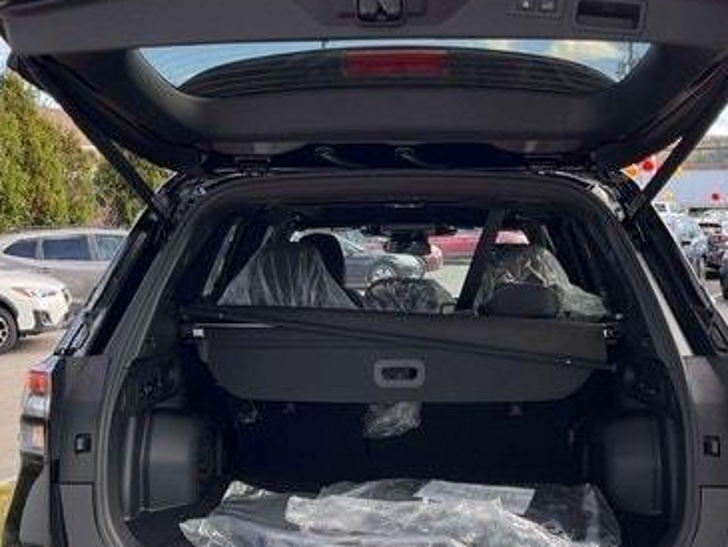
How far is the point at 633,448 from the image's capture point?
2.87 m

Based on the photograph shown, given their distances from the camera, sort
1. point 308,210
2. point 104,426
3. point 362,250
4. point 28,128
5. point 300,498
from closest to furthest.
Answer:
1. point 104,426
2. point 300,498
3. point 308,210
4. point 362,250
5. point 28,128

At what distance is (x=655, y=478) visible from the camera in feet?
9.12

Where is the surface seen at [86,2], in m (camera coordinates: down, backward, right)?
(-0.57, -2.24, -0.59)

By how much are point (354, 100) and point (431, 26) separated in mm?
620

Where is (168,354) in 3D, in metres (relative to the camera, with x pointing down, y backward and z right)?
(0.25, -3.17, -0.60)

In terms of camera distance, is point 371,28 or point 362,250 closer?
point 371,28

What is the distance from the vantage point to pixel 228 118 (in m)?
2.96

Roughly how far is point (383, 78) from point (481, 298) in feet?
4.98

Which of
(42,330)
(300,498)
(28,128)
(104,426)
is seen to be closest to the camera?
(104,426)

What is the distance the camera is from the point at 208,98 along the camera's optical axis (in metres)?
2.94

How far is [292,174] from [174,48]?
60cm

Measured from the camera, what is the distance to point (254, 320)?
3335mm

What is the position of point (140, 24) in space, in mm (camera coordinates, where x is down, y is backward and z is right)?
(-527, -2236, -475)

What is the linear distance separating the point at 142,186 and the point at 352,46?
2.97 ft

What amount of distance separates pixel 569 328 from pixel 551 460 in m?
0.62

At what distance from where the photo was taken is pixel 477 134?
2853mm

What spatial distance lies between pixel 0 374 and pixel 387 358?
8.58 m

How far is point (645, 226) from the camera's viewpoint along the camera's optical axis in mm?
2905

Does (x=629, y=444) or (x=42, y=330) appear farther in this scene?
(x=42, y=330)

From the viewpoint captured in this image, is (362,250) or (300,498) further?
(362,250)

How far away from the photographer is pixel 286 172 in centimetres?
299

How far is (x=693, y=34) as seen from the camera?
219cm
